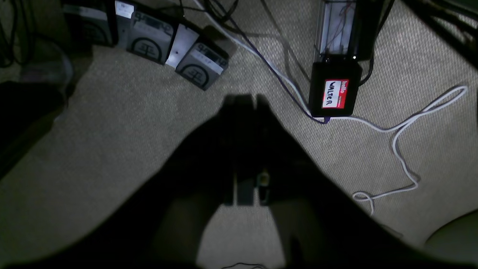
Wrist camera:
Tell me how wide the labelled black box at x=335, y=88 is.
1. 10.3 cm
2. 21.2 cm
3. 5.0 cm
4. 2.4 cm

1

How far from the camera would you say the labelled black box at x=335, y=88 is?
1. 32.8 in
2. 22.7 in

2

